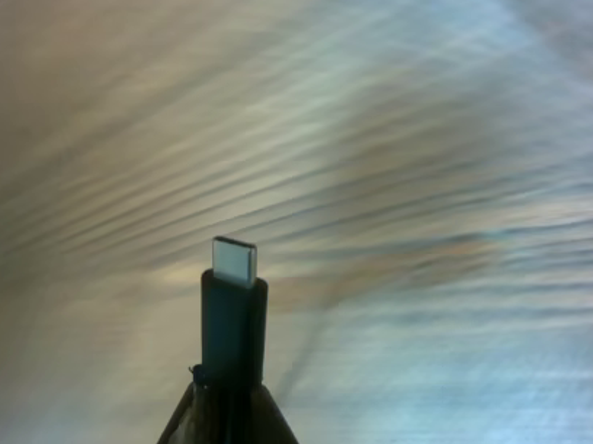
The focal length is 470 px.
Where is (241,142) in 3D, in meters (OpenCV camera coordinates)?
(-0.025, -0.035, 0.210)

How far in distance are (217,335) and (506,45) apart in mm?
152

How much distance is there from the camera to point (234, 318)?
0.084m

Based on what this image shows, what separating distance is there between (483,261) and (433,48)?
8.4 cm

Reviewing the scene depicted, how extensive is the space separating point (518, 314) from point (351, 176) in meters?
0.085

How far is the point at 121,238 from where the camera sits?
0.784 feet

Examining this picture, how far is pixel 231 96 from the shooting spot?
8.15 inches

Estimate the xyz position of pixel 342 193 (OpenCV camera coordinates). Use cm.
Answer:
(1.9, -1.2, 20.3)

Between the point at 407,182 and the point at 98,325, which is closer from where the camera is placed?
the point at 407,182

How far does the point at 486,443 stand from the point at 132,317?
179 mm

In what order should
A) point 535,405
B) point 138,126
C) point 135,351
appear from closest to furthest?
point 535,405 → point 138,126 → point 135,351

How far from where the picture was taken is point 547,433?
201mm

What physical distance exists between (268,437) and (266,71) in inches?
6.43

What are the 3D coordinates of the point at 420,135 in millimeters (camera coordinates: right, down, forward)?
(47, -33, 191)

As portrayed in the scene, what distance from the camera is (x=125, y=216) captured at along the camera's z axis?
0.772 feet

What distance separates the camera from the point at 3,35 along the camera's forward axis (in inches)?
9.19

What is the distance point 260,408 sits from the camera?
0.256 feet

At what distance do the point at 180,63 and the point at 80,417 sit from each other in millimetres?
220

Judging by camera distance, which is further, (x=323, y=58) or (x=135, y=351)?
(x=135, y=351)

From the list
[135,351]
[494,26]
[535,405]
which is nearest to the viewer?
[494,26]

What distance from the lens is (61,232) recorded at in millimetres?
249

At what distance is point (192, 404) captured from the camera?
0.079m
